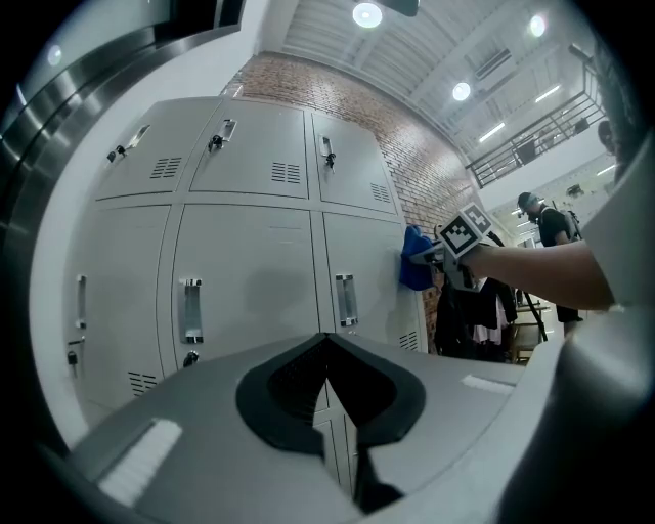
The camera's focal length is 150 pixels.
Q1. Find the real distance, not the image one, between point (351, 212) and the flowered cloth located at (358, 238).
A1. not in frame

Q2. Straight-line distance, point (407, 169) to point (415, 143)?
A2. 38.6 inches

Q3. camera to point (197, 286) longer than camera to point (355, 149)? Answer yes or no.
A3. no

Q4. Compute the depth of the cloth located at (415, 275) in camera coordinates.
A4. 13.9 inches

